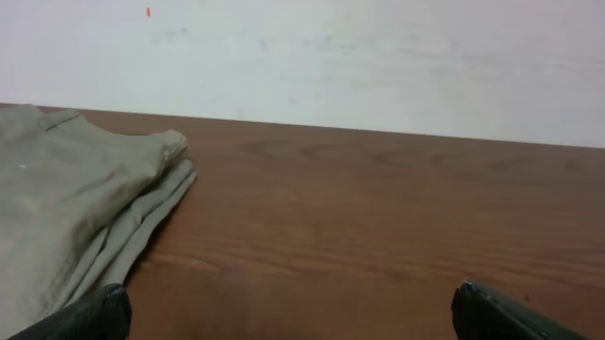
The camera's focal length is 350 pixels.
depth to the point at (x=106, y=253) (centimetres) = 27.1
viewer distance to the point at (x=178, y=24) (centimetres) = 52.9
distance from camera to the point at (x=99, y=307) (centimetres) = 7.8
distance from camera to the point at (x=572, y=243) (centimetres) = 40.3
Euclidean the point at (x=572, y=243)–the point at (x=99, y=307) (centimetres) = 48.9
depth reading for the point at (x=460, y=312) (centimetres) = 9.2
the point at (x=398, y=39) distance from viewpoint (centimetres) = 54.5
